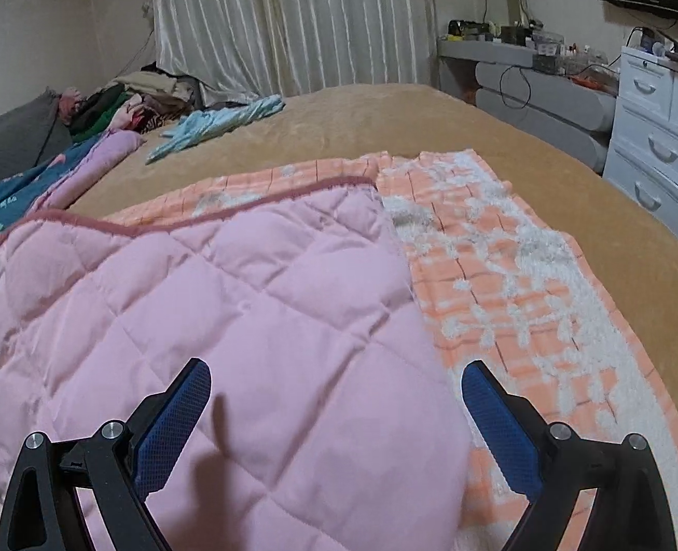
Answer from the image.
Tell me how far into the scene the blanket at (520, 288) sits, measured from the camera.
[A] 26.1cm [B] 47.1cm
[A]
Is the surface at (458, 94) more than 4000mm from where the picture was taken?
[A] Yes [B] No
[B]
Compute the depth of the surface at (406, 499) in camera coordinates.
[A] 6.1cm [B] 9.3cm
[B]
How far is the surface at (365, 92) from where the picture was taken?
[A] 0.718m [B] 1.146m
[B]
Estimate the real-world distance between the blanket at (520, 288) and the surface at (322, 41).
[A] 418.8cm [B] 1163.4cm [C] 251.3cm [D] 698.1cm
[C]
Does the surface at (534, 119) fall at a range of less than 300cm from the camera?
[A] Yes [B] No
[A]
